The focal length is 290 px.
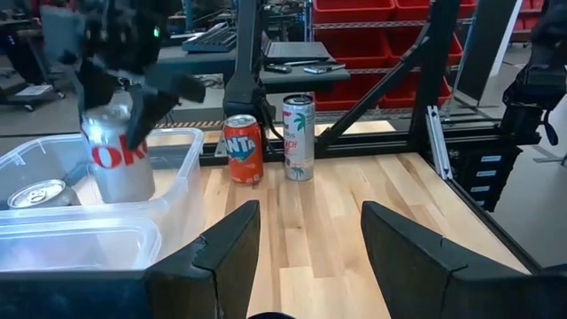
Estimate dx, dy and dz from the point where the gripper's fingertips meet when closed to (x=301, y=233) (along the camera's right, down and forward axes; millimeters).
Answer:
(14, 89, 327)

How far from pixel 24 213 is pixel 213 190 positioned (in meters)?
0.31

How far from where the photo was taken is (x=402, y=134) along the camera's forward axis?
661mm

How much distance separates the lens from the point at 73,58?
0.931 ft

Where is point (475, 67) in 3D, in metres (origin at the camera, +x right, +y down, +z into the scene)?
(1.815, -0.905, 2.722)

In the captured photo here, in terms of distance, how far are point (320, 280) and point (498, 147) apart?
54.6 cm

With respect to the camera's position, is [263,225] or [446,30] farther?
[446,30]

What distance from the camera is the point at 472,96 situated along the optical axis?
9.666 ft

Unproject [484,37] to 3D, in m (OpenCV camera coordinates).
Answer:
(1.800, -1.131, 2.576)

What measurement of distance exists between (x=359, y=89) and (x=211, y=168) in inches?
77.01

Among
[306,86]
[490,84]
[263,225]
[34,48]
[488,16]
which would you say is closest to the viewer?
[263,225]

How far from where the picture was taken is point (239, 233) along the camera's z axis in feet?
0.25

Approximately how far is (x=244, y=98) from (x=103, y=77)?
0.818ft

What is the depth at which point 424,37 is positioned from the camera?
52.4cm

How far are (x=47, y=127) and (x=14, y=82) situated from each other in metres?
1.62

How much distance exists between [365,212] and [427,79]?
21.44 inches

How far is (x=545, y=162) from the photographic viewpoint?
2190 mm

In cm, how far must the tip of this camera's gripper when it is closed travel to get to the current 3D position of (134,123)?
26.8

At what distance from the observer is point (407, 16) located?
236.4 centimetres

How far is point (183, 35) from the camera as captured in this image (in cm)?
115.2

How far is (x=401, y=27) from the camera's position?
2.40 meters

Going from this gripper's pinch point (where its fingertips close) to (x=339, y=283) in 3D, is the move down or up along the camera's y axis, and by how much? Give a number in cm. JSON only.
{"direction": "down", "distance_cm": 13.3}

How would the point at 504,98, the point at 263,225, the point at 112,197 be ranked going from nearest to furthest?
the point at 112,197, the point at 263,225, the point at 504,98

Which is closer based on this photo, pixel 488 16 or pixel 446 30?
pixel 446 30

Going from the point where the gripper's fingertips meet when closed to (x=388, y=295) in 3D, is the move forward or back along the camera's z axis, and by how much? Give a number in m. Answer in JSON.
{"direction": "back", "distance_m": 0.025}

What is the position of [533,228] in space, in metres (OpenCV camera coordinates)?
(1.414, 0.376, 1.618)

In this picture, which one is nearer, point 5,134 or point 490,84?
point 5,134
